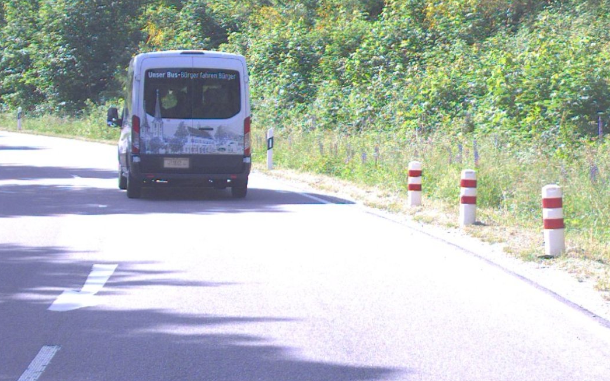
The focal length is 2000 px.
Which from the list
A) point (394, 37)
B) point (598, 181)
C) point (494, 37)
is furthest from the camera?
point (394, 37)

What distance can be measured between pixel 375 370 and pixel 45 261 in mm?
8924

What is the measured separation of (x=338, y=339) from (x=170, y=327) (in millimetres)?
1410

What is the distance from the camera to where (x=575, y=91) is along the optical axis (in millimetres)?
34768

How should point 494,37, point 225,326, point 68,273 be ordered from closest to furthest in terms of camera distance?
point 225,326, point 68,273, point 494,37

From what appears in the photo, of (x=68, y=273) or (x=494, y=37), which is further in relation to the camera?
(x=494, y=37)

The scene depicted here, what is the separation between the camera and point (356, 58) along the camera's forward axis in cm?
5971

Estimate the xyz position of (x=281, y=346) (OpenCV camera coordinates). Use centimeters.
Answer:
(-15, 102, 1317)

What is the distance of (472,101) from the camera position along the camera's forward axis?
4722cm

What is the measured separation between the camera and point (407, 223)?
86.4ft

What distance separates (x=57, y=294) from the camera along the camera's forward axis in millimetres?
16882

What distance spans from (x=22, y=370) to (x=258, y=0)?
216 feet

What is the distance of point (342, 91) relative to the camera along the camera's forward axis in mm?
60250

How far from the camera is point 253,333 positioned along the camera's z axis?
45.7 ft

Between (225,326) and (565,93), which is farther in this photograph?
(565,93)

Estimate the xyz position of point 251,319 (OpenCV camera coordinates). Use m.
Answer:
(-0.39, 0.95, 14.82)

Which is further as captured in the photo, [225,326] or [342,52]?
[342,52]

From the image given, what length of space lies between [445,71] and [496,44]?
3.21m

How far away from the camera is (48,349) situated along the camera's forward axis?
13143mm

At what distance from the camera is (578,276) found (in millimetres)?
18324

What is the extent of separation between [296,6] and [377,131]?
18.5m

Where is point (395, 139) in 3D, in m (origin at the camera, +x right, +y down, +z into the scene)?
(2.10, -1.17, 46.40)

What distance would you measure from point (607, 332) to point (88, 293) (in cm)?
498
